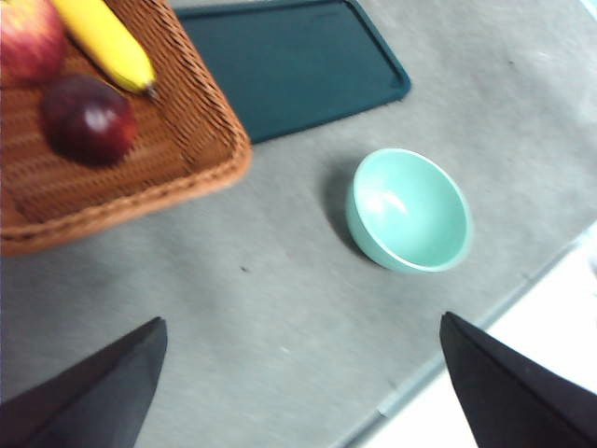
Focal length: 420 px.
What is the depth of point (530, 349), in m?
0.435
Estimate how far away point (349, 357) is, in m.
0.360
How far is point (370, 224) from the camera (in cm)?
42.4
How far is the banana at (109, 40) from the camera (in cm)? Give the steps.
Actual span: about 3.8 cm
Edges: (89, 58), (125, 27)
Span in the image = sqrt((125 - 89)^2 + (58 - 27)^2) = 48 px
Distance from the camera = focal length * actual span / span in the image = 420 * 3.8 / 48 = 33.2 cm
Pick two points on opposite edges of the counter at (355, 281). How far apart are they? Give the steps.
Actual span: about 25.6 cm
Edges: (256, 146), (418, 368)
Span in the image = sqrt((418 - 256)^2 + (368 - 146)^2) = 275 px
